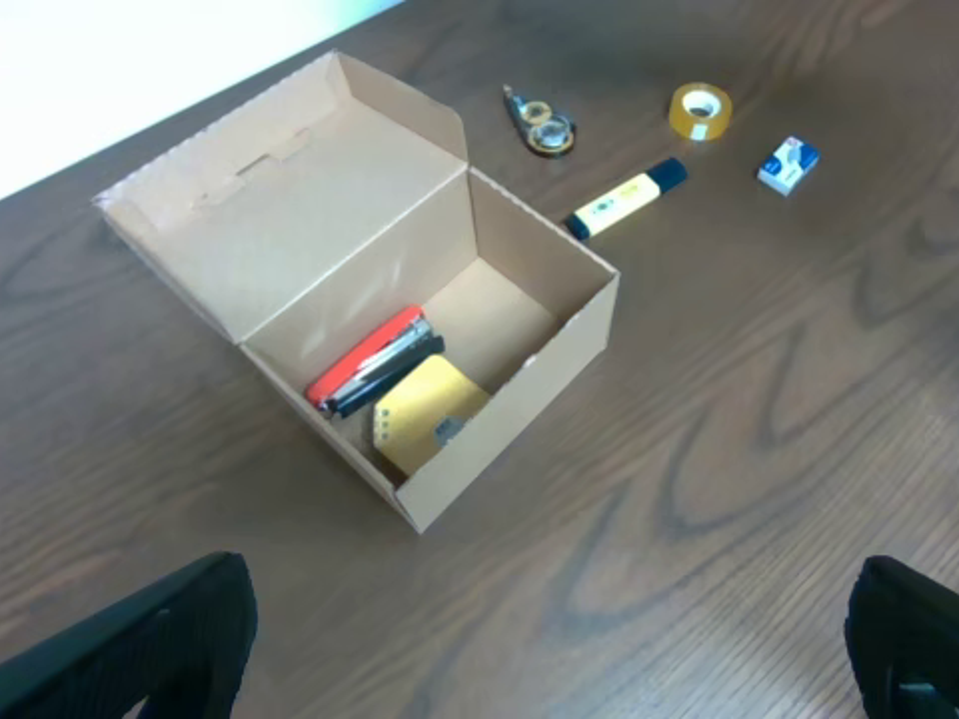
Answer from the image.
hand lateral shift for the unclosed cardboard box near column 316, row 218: left 15.4 centimeters
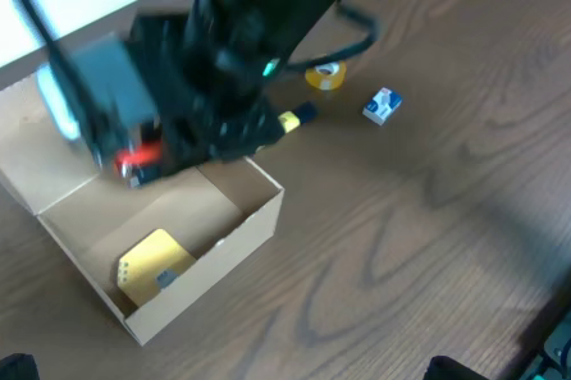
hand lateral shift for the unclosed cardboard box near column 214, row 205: left 1.6 centimeters
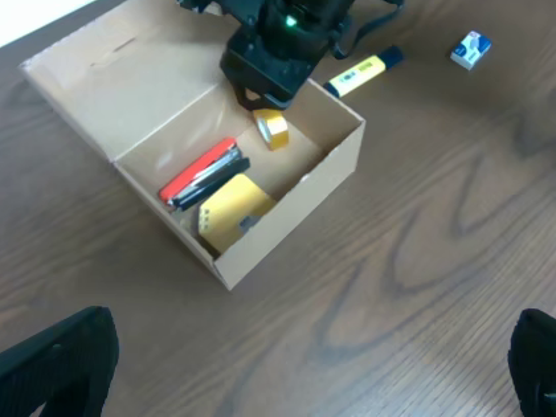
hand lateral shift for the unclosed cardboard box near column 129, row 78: left 18.6 centimeters
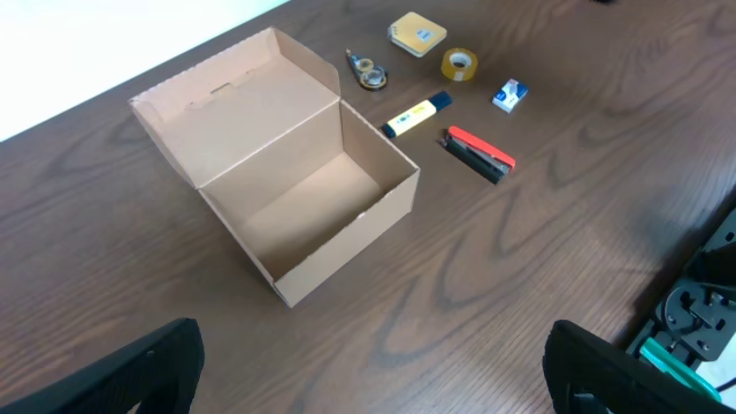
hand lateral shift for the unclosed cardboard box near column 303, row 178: left 9.2 centimeters
